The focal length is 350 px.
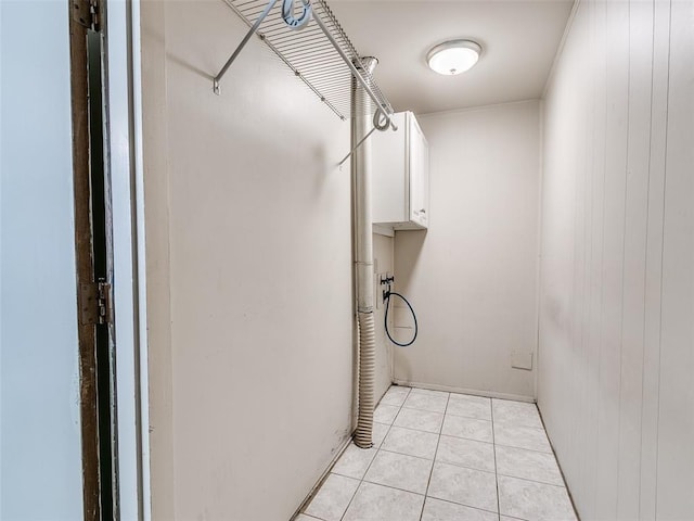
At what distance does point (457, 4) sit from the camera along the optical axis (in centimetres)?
167

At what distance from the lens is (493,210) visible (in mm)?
2889

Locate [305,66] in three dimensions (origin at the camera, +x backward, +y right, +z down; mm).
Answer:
(-1493, -178, -827)

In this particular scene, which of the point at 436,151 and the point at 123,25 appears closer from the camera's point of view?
the point at 123,25

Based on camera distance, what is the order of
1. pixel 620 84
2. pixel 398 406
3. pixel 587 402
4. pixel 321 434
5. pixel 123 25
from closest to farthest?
pixel 123 25
pixel 620 84
pixel 587 402
pixel 321 434
pixel 398 406

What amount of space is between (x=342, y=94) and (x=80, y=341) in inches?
61.7

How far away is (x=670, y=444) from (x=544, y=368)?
1.78 meters

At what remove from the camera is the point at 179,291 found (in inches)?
38.3

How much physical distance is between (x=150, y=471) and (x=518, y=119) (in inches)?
124

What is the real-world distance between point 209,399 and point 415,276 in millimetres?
2306

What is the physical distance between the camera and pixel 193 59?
40.6 inches

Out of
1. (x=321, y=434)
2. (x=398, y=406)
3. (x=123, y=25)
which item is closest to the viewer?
(x=123, y=25)

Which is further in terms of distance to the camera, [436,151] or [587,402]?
[436,151]

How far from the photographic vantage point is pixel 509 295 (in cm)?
287

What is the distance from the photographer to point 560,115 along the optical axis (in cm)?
209

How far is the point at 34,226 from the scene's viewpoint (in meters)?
0.77

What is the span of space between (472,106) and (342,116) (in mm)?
1412

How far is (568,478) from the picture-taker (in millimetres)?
1747

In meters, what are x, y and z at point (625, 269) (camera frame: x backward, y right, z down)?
(-1.11, 0.89, 0.03)

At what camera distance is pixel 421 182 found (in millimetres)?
2744

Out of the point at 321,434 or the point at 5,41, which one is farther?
the point at 321,434

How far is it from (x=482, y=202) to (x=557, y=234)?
2.84ft

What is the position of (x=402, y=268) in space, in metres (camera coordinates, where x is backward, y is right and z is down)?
(-3.17, 0.51, 0.07)
